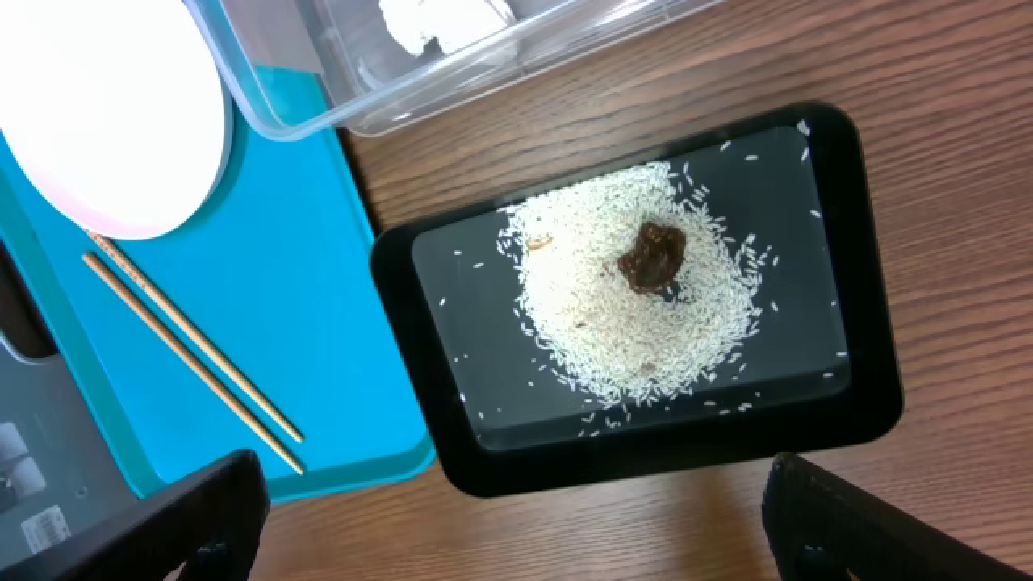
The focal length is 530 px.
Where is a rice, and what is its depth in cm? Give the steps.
Pixel: (633, 341)
Edges: (582, 182), (684, 385)
Span in the image = sqrt((684 - 582)**2 + (385 - 182)**2) = 227 px
True span ~ 14.3 cm
Distance = focal length * true span / span in the image = 530 * 14.3 / 227 = 33.4 cm
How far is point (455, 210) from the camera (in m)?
0.335
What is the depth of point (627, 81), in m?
0.300
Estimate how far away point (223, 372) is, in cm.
40.9
